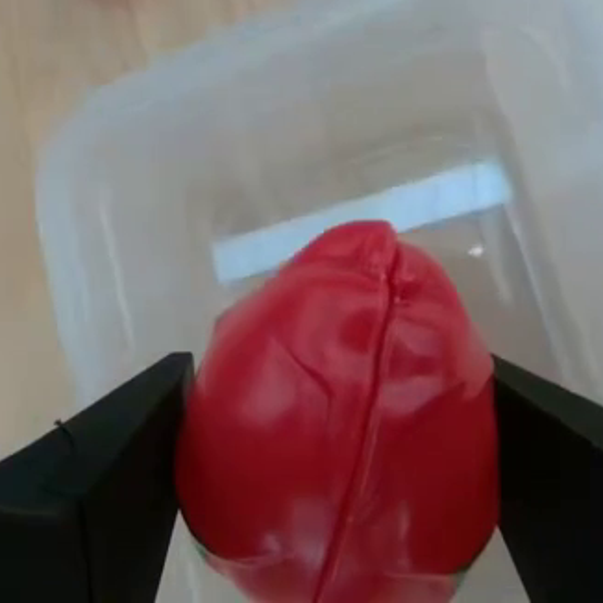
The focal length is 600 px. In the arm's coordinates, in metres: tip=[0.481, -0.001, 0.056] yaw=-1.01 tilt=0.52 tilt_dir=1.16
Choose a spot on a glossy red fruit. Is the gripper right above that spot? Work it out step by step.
Glossy red fruit: pixel (335, 467)
Going straight down, the gripper lands at: (324, 374)
Offset right in the picture: about 0.010 m
Offset up in the picture: about -0.006 m
Picture right, in the arm's axes = (cos(yaw), sin(yaw)) = (cos(-1.01), sin(-1.01)) = (0.532, -0.847)
Picture up, in the arm's axes = (-sin(yaw), cos(yaw)) = (0.847, 0.532)
Move = offset right * picture right + offset up * picture up = 0.010 * (0.532, -0.847) + (-0.006) * (0.847, 0.532) = (0.000, -0.012) m
Target = tip + move = (0.481, -0.001) + (0.000, -0.012) = (0.481, -0.013) m
Distance to move = sqrt(0.000^2 + (-0.012)^2) = 0.012 m
Lined up (within 0.02 m)? 0.012 < 0.02, so yes
